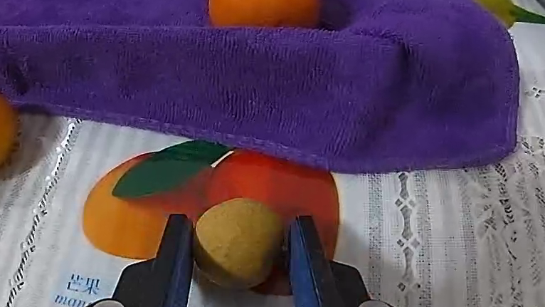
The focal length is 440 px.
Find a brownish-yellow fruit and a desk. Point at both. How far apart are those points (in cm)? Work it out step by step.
Brownish-yellow fruit: at (237, 242), depth ≈ 10.6 cm
Desk: at (482, 274), depth ≈ 11.3 cm
Difference across the image ≈ 7.6 cm
Depth difference = 11.3 − 10.6 = 0.7 cm
Straight-line distance = √(difference across the image² + depth difference²) = √(7.6² + 0.7²) = 7.6 cm
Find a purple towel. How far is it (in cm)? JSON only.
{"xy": [126, 32], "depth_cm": 13.9}
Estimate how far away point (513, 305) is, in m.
0.104
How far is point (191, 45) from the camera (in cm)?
13.5
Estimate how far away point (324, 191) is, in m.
0.137
